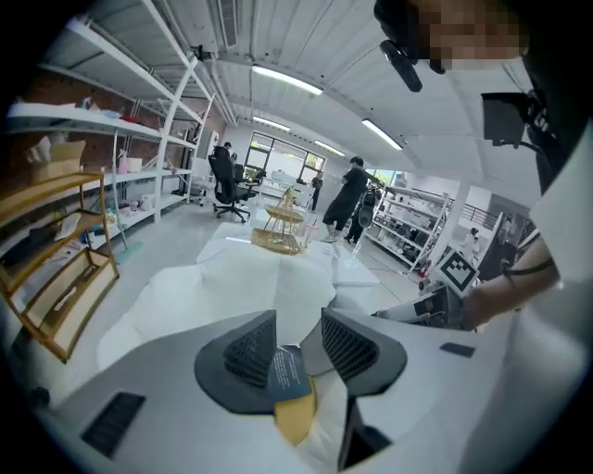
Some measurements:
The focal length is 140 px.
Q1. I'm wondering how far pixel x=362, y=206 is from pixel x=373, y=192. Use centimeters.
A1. Estimated: 36.2 cm.

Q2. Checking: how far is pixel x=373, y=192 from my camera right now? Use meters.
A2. That's 2.445 m.

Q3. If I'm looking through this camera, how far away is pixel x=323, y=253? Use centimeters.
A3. Looks like 99.8 cm.

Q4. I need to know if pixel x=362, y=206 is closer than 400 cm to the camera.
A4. yes

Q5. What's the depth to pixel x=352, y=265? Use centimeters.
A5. About 96.6 cm from the camera.

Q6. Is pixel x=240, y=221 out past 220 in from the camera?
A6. no

